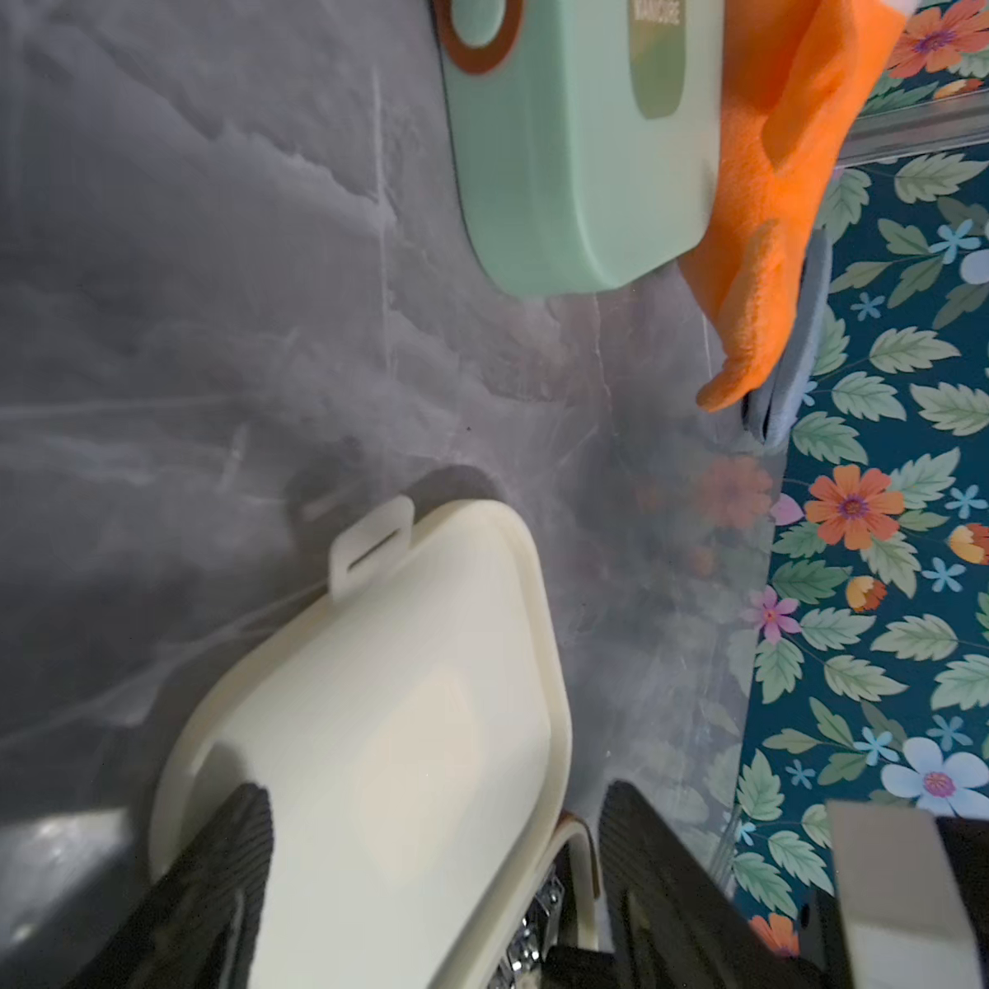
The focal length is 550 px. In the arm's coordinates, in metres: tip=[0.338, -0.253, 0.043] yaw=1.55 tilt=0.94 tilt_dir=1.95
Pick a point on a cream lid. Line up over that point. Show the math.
Cream lid: pixel (391, 686)
Spot straight below the gripper: (337, 747)
Offset right in the image ≈ 0.016 m
Offset up in the image ≈ 0.006 m
Image right, in the arm's axes = (cos(yaw), sin(yaw)) = (cos(1.55), sin(1.55)) = (0.021, 1.000)
Image up, in the arm's axes = (-sin(yaw), cos(yaw)) = (-1.000, 0.021)
Move = offset right × image right + offset up × image up = 0.016 × (0.021, 1.000) + 0.006 × (-1.000, 0.021) = (-0.006, 0.016) m
New position = tip + move = (0.338, -0.253) + (-0.006, 0.016) = (0.332, -0.237) m
Length of the move = √((-0.006)² + 0.016²) = 0.017 m
Lined up before the move (within 0.02 m)? 0.017 < 0.02, so yes
